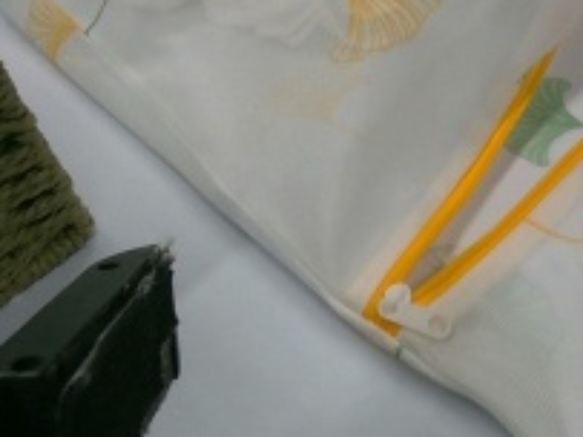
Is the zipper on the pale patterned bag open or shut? The zipper is open, with its two sides spread apart.
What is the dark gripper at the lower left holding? The gripper doesn't appear to be holding anything.
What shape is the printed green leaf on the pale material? The green leaf is fan-shaped.
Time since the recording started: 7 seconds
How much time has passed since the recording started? 7 seconds
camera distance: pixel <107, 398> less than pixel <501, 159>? Yes.
